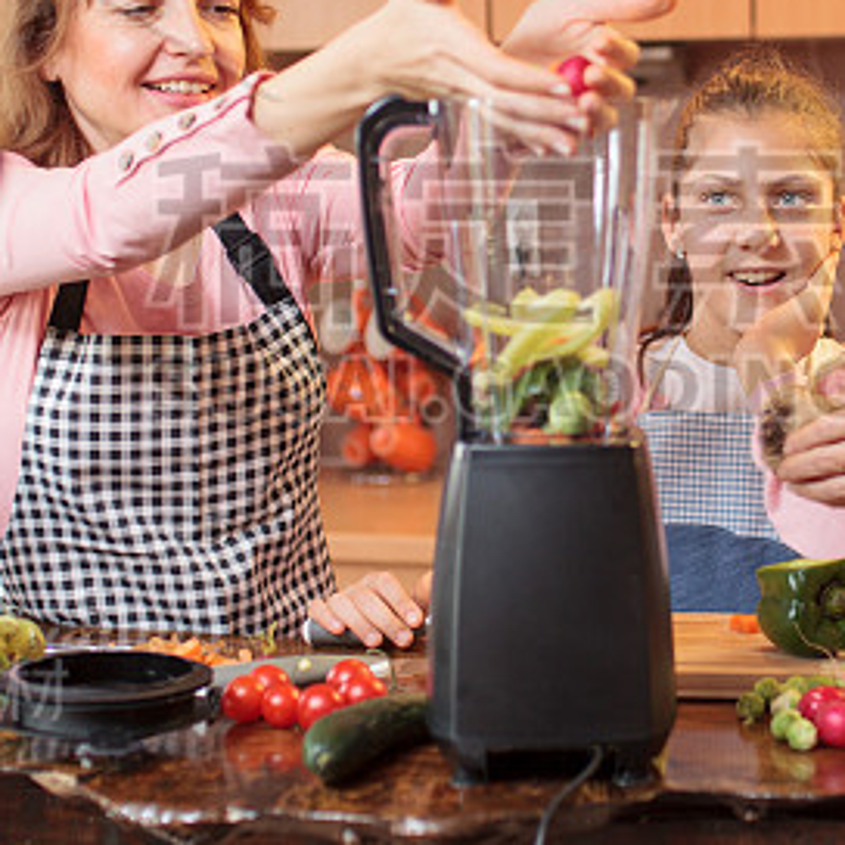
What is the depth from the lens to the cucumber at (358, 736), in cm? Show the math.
Edges: (306, 769), (427, 700)
Actual size across the line of sight ≈ 8.5 cm
Apparent size = √((427 - 306)² + (769 - 700)²) = 139 px
Focal length ≈ 2000 px
Depth = focal length × actual size / apparent size = 2000 × 8.5 / 139 = 122.3 cm
